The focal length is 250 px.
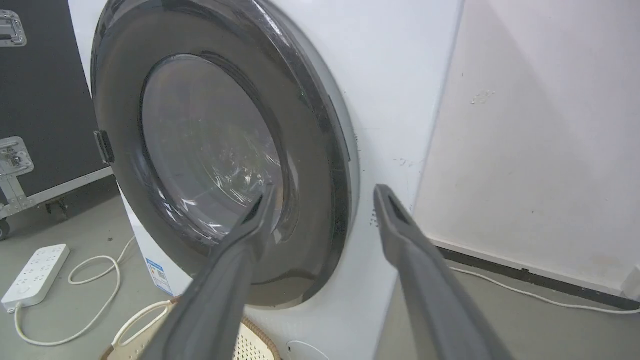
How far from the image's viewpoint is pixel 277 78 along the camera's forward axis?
0.234 meters

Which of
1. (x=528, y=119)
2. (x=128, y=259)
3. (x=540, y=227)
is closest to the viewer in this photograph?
(x=528, y=119)

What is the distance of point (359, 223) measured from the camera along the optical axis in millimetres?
299

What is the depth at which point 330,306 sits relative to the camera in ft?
1.266

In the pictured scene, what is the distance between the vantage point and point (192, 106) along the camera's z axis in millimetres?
380

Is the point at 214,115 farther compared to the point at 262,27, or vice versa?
the point at 214,115

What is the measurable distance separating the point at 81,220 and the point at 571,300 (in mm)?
1792

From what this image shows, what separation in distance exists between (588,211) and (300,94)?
85.0cm

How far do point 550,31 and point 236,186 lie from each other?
2.478 ft

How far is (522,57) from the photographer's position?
0.560 metres

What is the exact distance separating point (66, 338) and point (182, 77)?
0.728 m

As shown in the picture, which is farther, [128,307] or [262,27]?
[128,307]

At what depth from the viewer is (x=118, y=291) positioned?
0.695 metres

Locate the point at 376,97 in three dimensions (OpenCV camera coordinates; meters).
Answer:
(0.056, -0.079, 0.237)

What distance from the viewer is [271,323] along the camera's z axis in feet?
1.584

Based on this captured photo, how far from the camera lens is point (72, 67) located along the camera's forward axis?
84.8 centimetres

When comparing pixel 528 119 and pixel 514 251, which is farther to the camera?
pixel 514 251

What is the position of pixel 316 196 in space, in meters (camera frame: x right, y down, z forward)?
(-0.002, 0.018, 0.262)

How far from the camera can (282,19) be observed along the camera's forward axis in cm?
22.4

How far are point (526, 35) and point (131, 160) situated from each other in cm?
88.5

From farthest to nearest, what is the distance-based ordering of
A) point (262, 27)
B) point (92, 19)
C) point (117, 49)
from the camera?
point (92, 19), point (117, 49), point (262, 27)

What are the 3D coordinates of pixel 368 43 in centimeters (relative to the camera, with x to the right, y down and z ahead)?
(4.6, -12.5, 22.3)

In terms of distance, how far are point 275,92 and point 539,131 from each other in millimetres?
704
